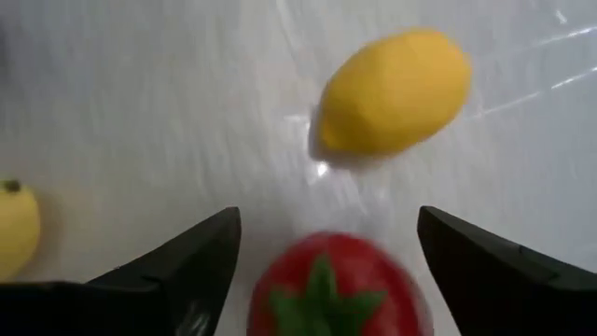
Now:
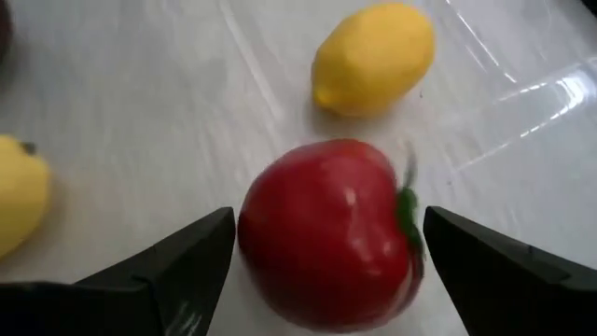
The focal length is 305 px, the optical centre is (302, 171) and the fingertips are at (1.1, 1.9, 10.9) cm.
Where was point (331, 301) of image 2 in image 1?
out of view
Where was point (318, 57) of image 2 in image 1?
[327, 91]
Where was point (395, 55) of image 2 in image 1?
[415, 112]
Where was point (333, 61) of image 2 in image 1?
[343, 106]
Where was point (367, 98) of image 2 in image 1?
[378, 147]
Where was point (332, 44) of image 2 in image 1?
[344, 83]
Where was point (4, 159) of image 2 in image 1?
out of view
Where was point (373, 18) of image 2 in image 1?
[396, 58]
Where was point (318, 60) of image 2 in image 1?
[328, 94]
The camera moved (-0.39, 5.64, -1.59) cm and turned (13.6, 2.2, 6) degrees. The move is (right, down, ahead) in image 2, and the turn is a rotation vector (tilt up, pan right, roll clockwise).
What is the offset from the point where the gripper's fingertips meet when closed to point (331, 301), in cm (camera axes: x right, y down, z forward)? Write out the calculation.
Same point in image 1: out of view, so can't triangulate
Depth by eye ≈ 8.9 cm
Right of the camera = (x - centre x) * depth / focal length = (331 - 302) * 8.9 / 305 = 0.8 cm
Down from the camera = (y - centre y) * depth / focal length = (301 - 171) * 8.9 / 305 = 3.8 cm
Offset = (right, down, depth) - fingertips = (0.8, 3.8, 8.9) - (1.1, 1.9, 10.9) = (-0.3, 1.9, -2.0) cm
If I closed now, would that point be between the fingertips? maybe
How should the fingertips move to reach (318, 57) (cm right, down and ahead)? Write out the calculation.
Same point in image 1: (327, 91)
Lens distortion: small
With the camera's turn undone = (327, 91) rotated by (-13.6, -2.2, -6) degrees = (310, 164)
Disparity in y = 164 - 57 = 107 px
Pixels from centre = 164 - 171 = -7 px
Depth = (focal length * move down - pixels from centre * move ahead) / disparity = (305 * 5.64 - (-7) * (-1.59)) / 107 = (1720.2 - 11.13) / 107 = 1709.07 / 107 = 16.0 cm
Right of the camera = (x - centre x) * depth / focal length = (318 - 302) * 16.0 / 305 = 0.8 cm
Down from the camera = (y - centre y) * depth / focal length = (57 - 171) * 16.0 / 305 = -6.0 cm
Offset = (right, down, depth) - fingertips = (0.8, -6.0, 16.0) - (1.1, 1.9, 10.9) = (-0.3, -7.9, 5.1) cm
If I closed now, would that point be between the fingertips? no
